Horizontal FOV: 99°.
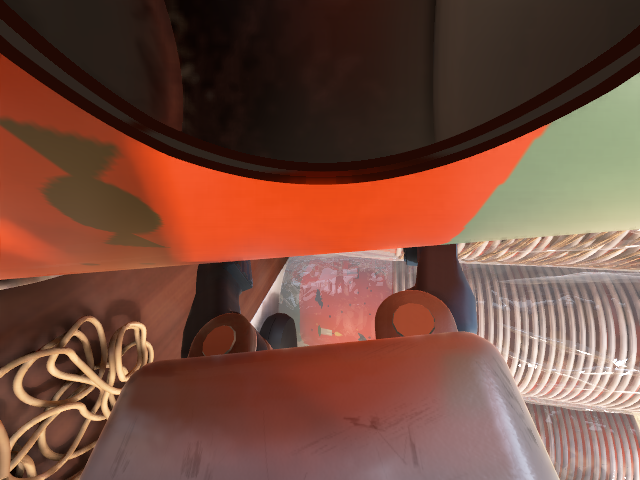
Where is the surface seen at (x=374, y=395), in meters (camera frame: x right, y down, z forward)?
(0.008, 0.024, 0.042)

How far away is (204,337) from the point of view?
7.5cm

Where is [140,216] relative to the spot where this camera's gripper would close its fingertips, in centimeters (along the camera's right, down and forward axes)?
(-1.6, 1.6, -9.8)

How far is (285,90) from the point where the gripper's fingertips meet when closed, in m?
0.058

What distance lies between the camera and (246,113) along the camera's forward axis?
14.0 centimetres

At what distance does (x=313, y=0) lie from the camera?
0.121 meters

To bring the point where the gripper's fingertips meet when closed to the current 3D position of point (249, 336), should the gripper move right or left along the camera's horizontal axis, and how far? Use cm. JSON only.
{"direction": "left", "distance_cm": 1.9}

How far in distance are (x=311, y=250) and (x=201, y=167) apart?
0.071 feet

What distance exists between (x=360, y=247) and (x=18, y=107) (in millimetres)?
32

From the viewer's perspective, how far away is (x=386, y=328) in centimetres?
6.4

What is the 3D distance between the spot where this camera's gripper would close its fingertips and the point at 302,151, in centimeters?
2.3

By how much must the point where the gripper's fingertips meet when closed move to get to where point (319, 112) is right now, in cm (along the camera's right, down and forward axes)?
(-0.1, -4.0, 0.4)

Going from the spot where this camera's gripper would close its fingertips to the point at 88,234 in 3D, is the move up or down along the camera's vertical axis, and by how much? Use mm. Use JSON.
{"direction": "down", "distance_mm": 18}

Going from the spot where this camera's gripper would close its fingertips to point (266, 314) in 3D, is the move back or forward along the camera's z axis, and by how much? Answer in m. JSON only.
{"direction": "forward", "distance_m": 0.180}

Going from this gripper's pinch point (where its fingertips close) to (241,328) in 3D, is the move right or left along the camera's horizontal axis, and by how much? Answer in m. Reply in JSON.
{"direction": "left", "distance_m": 0.022}

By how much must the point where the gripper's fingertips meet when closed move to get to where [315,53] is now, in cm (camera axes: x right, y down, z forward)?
(-0.3, -6.8, 0.5)

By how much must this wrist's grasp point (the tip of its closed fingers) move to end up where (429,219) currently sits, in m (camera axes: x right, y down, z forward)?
(0.009, 0.017, -0.096)

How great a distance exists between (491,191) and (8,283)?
0.112 m

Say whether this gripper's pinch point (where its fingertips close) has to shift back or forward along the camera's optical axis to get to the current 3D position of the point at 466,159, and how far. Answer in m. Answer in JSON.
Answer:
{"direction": "back", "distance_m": 0.105}

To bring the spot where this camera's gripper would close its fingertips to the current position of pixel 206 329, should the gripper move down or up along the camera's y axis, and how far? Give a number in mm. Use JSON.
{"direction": "down", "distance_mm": 44}
